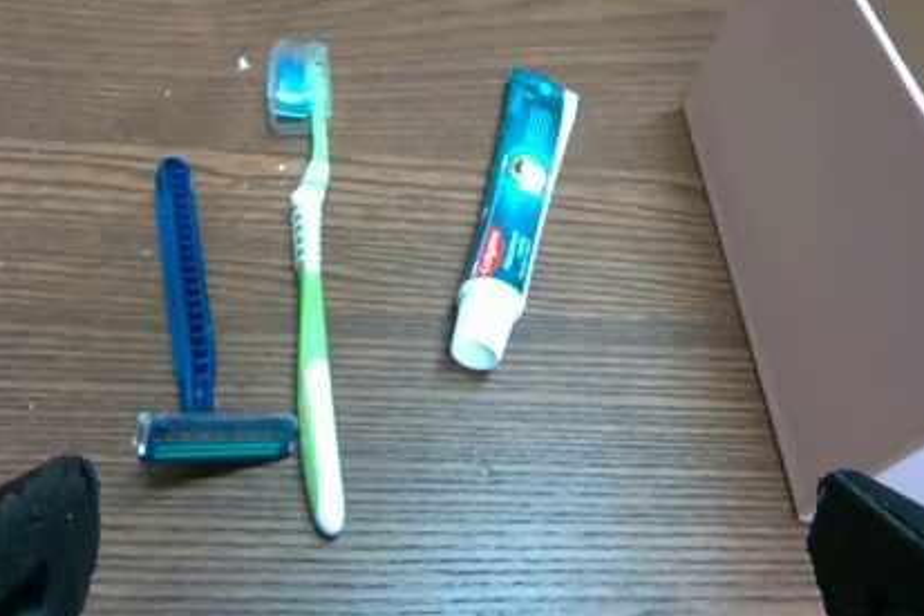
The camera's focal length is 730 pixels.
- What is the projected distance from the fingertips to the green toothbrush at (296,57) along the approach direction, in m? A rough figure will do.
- 0.22 meters
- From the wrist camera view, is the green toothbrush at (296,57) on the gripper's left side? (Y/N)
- Y
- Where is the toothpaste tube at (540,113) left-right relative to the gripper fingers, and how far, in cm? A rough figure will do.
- Right by 3 centimeters
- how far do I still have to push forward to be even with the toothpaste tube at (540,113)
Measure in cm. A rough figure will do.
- 21 centimeters
